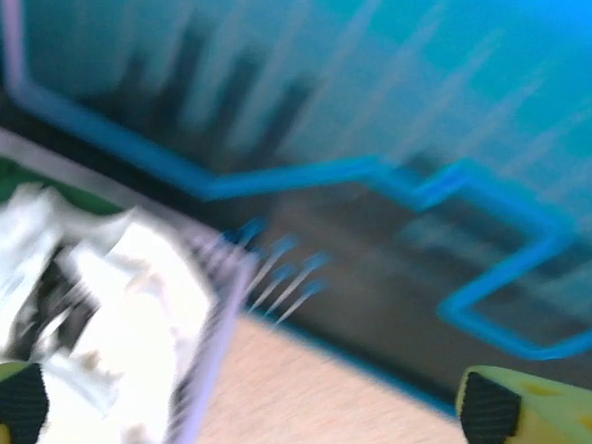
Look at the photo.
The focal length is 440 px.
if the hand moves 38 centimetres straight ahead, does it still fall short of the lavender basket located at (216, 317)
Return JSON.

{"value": false}

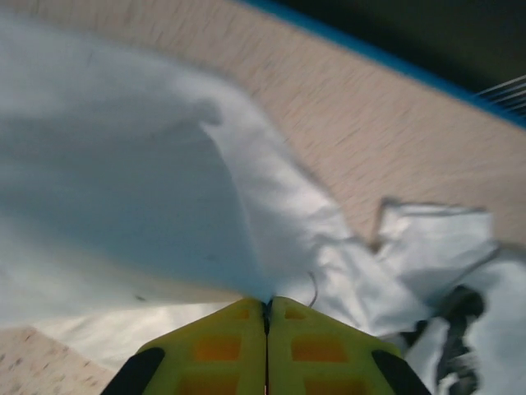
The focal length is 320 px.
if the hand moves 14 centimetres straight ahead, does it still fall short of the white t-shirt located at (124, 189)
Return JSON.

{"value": false}

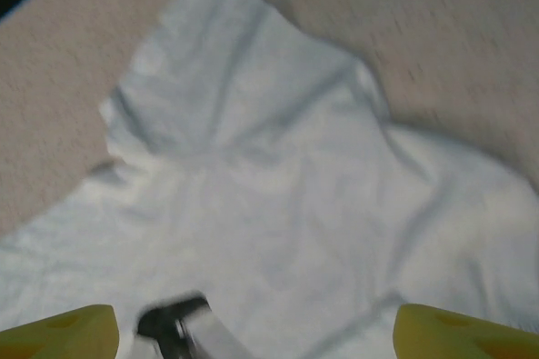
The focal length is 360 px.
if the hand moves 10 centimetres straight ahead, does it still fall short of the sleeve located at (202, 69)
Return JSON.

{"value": true}

